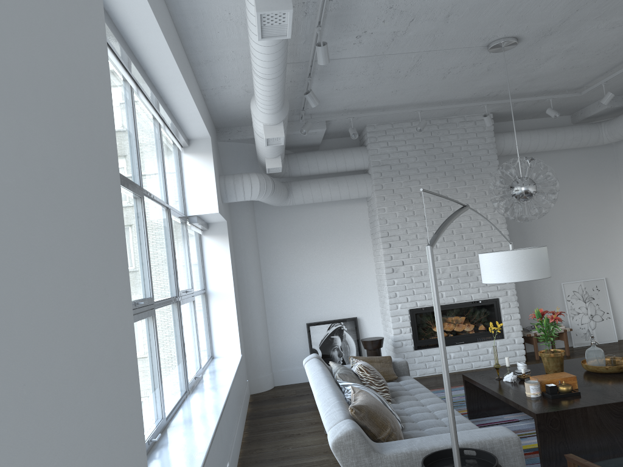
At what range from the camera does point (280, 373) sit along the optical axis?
23.4ft

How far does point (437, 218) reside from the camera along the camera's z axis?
685 centimetres

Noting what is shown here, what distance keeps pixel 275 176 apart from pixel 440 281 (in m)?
2.47

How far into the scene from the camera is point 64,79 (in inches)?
53.8

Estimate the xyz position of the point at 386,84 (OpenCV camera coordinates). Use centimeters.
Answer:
(75, -148, 536)

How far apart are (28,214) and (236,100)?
4440 millimetres

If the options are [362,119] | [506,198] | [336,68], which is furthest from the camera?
[362,119]

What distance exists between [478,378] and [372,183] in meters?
3.03

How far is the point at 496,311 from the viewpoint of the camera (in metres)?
6.82

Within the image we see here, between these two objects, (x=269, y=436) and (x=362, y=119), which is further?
(x=362, y=119)

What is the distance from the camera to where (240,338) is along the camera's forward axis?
6.34 meters

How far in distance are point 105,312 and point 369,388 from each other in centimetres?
267

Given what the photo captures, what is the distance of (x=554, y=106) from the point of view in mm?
7050

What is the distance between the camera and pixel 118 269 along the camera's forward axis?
166cm

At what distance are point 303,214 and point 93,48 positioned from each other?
5.69 metres

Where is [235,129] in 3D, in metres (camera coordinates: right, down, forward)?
(-0.89, -1.21, 6.28)

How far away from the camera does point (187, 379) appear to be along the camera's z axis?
443 cm

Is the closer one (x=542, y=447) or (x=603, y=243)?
(x=542, y=447)

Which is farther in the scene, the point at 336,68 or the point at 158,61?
the point at 336,68

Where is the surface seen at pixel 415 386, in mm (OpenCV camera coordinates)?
(882, 1294, 4563)

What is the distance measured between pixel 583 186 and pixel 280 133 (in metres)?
5.22

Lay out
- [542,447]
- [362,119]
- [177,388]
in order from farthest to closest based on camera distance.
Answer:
[177,388], [362,119], [542,447]

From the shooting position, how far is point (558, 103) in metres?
6.95
